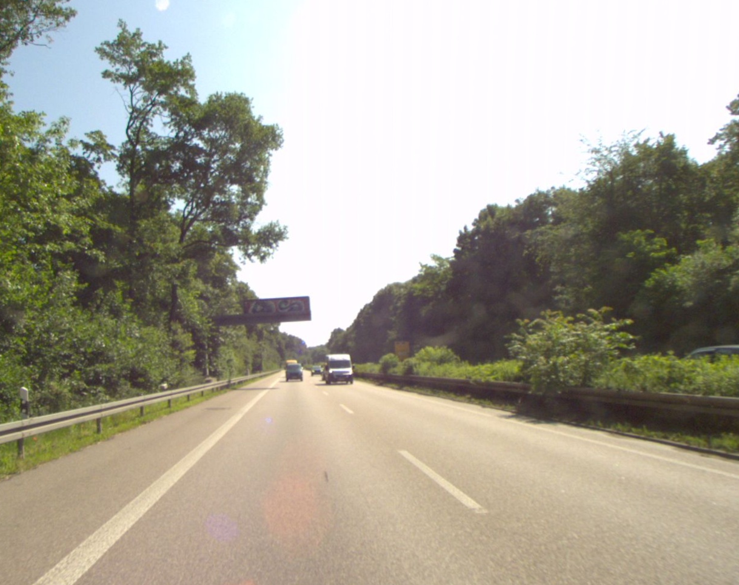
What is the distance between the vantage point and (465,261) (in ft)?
251

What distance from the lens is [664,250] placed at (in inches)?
1722

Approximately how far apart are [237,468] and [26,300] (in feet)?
33.4

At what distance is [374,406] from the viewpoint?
21.3 meters

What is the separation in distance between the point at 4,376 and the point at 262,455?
6.35 metres

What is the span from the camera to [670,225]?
52.0 meters

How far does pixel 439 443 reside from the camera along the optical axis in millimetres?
11479

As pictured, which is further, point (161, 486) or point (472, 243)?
point (472, 243)

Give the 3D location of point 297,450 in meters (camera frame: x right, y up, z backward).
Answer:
(-1.46, -3.10, -10.43)

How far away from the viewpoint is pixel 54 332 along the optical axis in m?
15.2

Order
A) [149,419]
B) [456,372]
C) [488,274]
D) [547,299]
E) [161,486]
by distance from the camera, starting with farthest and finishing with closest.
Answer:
[488,274] > [547,299] > [456,372] > [149,419] > [161,486]

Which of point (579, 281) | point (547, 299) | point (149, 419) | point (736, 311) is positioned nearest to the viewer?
point (149, 419)

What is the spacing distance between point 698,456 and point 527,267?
6204 cm

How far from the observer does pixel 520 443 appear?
37.3 feet

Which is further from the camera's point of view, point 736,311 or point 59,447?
point 736,311

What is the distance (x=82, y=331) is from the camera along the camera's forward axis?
54.6 feet

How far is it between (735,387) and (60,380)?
16517 millimetres

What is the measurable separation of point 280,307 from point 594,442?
3594cm

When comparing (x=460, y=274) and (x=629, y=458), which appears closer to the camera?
(x=629, y=458)

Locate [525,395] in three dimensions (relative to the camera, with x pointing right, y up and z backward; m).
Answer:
(4.55, -3.18, -17.21)

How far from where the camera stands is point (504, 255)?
7257 cm

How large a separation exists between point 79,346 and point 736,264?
32640mm

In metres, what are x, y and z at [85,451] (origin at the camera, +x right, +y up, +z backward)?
(-5.91, -3.26, -10.37)
